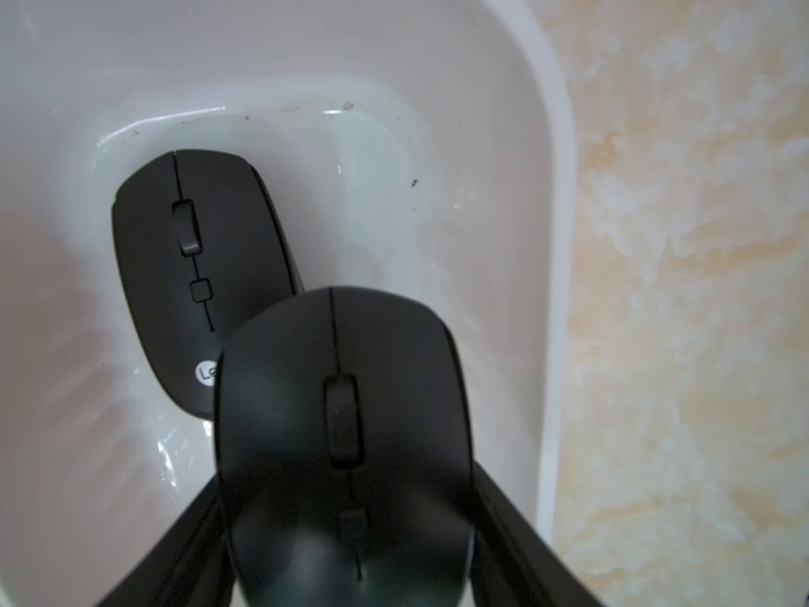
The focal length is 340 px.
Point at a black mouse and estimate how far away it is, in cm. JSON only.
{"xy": [343, 416], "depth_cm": 6.7}
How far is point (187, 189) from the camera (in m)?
0.107
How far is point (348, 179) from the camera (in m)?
0.129
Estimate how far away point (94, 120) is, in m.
0.108
